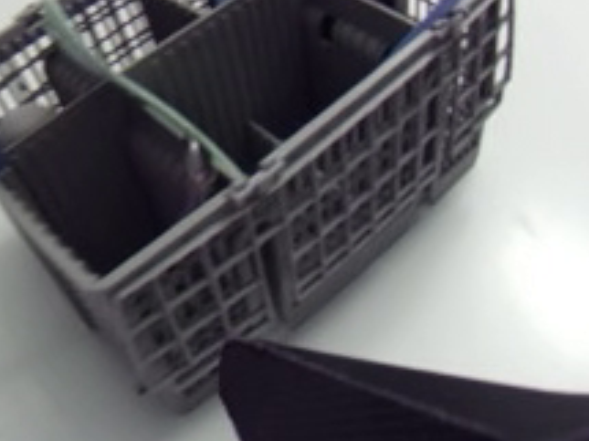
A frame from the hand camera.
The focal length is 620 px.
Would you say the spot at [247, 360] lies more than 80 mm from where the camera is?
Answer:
Yes.
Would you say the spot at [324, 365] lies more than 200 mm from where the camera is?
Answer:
No.
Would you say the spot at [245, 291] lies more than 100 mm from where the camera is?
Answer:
Yes.
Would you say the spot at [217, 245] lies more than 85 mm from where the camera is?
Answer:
Yes.
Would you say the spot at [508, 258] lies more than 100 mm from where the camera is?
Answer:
Yes.
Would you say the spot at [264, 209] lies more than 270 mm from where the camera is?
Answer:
No.
